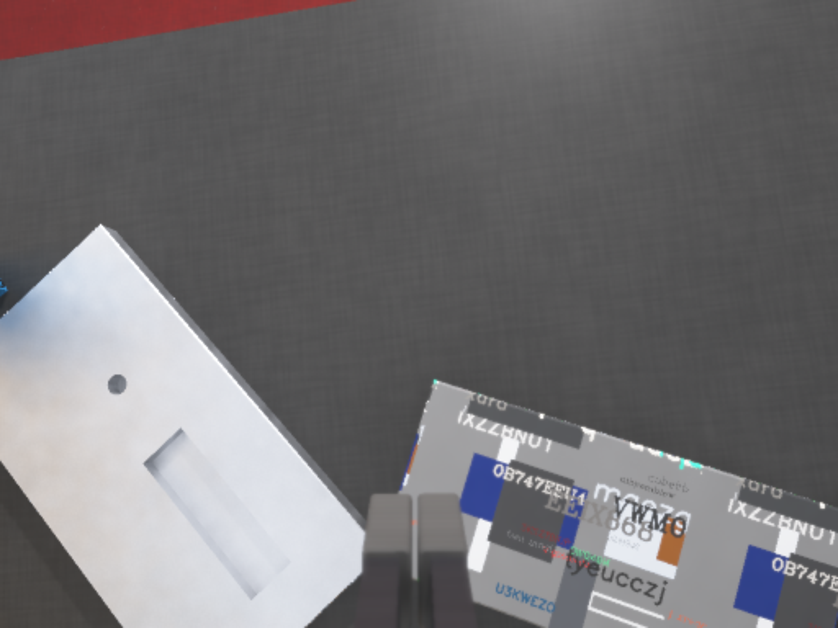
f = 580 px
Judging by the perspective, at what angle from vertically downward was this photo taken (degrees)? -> 10 deg
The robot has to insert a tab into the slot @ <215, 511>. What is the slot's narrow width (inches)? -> 0.9 inches
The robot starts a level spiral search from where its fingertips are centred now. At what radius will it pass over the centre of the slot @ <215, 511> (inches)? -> 3.9 inches
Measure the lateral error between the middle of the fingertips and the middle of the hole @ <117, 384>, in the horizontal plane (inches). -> 5.8 inches
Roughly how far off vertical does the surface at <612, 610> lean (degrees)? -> 90 deg
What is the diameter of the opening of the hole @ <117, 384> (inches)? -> 0.3 inches
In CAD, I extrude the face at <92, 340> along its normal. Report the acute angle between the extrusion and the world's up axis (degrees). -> 0 deg
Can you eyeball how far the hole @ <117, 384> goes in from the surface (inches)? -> 0.3 inches
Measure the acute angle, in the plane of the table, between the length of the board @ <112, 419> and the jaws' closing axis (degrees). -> 47 deg
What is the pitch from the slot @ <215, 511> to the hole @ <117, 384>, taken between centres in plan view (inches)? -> 2.7 inches
